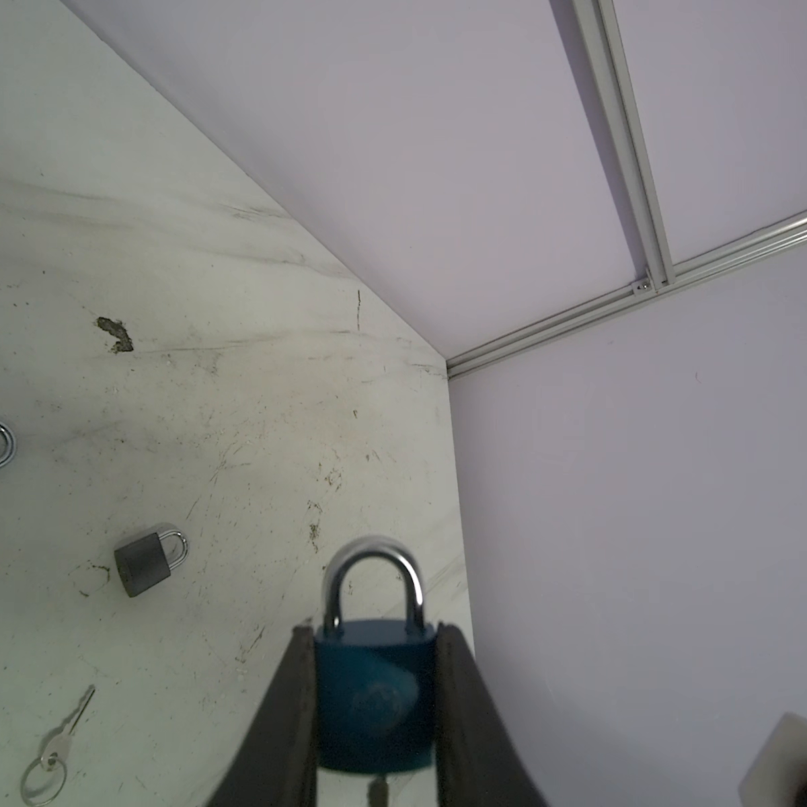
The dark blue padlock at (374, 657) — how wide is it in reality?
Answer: About 22mm, judging by the image.
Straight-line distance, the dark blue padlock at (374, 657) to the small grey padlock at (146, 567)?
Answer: About 292mm apart.
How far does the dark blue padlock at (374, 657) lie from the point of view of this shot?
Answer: The dark blue padlock at (374, 657) sits about 82mm away.
